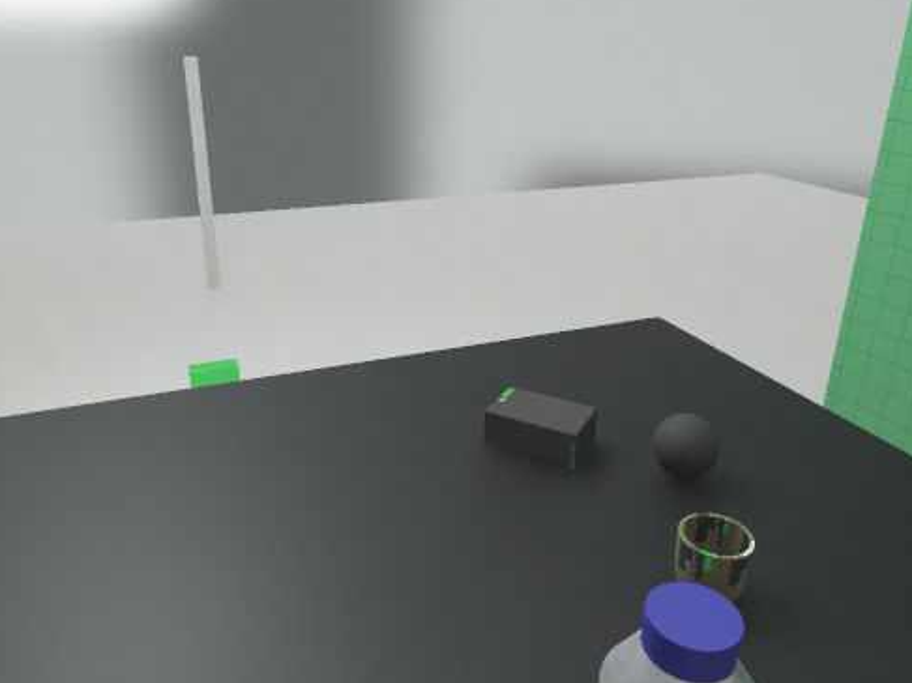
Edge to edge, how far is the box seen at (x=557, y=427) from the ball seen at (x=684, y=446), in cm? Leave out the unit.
4.4

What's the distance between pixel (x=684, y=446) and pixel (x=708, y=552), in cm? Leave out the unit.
10.8

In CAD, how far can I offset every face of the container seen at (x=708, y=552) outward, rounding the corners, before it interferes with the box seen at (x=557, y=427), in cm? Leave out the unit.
10.5

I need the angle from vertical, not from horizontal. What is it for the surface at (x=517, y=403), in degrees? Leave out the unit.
90

